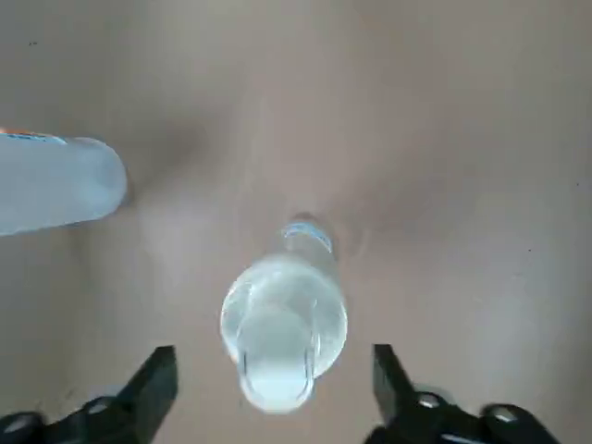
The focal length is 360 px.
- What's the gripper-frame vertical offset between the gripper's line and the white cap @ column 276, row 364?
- Down by 6 mm
